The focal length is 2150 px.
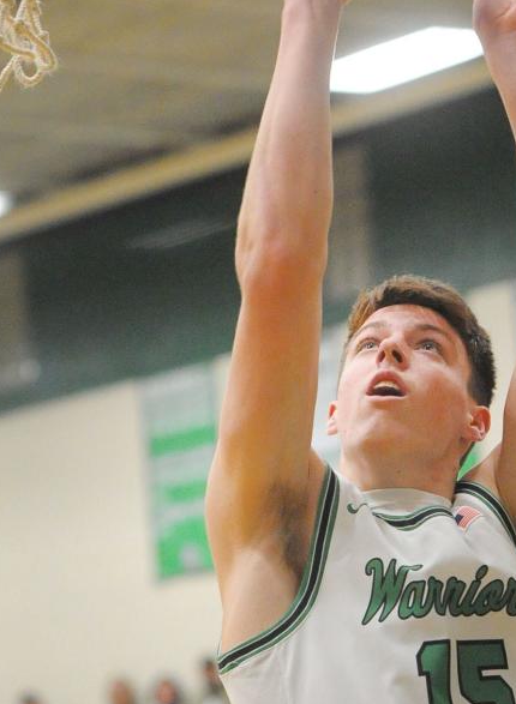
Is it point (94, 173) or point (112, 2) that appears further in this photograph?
point (94, 173)

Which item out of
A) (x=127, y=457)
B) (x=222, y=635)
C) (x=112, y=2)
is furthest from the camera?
(x=127, y=457)

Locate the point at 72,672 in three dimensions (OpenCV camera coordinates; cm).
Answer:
(-147, 255, 1700)

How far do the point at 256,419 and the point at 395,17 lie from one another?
10.9m

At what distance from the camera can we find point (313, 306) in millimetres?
2717

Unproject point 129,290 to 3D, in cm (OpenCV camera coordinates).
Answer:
(-100, -48, 1670)

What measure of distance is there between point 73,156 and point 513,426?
45.1ft

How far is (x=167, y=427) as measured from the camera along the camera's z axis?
16492 millimetres

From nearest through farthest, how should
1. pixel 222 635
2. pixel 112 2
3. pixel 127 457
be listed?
pixel 222 635 < pixel 112 2 < pixel 127 457

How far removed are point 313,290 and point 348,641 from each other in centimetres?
44

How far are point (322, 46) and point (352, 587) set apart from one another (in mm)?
704

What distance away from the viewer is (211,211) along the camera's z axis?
52.4 ft

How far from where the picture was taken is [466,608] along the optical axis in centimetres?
274

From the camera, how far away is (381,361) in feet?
9.61

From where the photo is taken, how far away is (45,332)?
56.8ft

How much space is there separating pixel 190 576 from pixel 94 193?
3.00m

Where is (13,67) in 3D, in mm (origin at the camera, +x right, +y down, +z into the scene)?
(-497, -579, 4379)

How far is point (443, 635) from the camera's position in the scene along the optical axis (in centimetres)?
270

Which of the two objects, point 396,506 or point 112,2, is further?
point 112,2

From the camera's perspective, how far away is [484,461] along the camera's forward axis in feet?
10.2

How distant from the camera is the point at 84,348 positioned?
17085mm

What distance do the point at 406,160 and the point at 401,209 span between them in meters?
0.34
